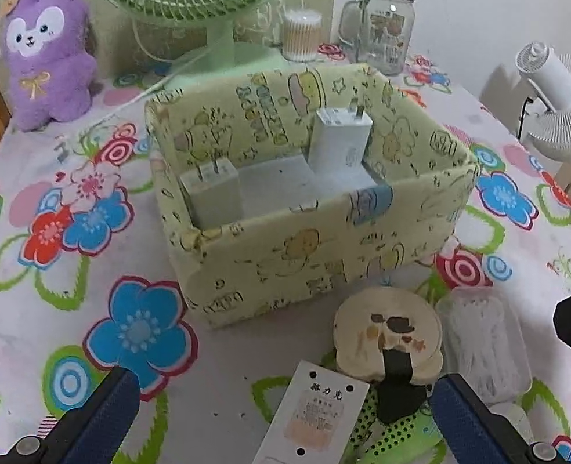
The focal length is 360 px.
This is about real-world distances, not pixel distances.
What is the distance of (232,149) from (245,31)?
1.098ft

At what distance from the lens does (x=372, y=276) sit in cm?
26.2

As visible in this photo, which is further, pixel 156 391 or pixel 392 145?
pixel 392 145

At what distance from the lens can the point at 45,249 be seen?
0.272m

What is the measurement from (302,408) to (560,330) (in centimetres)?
13.8

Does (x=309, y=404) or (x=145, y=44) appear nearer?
(x=309, y=404)

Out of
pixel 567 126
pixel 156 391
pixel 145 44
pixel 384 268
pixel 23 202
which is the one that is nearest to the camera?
pixel 156 391

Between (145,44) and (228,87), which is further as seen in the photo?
(145,44)

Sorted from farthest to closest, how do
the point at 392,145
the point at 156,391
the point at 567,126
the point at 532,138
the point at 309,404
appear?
the point at 532,138 → the point at 567,126 → the point at 392,145 → the point at 156,391 → the point at 309,404

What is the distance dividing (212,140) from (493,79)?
797mm

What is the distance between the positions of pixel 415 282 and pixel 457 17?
634 mm

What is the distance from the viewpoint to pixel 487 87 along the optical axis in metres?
0.749

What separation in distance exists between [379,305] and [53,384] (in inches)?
9.50

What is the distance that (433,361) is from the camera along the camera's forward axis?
0.199 meters

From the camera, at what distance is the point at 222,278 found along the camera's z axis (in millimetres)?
181

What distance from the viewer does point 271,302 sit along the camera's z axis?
224mm

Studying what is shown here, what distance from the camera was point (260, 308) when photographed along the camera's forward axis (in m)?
0.226

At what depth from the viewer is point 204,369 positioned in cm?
21.5

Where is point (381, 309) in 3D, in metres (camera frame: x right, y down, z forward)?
(0.066, 0.052, 0.232)

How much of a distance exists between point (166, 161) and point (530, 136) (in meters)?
0.806

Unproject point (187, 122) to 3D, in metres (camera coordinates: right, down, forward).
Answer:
(-0.077, -0.088, 0.266)

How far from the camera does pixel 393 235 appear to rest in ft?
0.711

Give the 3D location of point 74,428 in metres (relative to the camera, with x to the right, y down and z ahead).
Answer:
(-0.053, 0.048, 0.068)
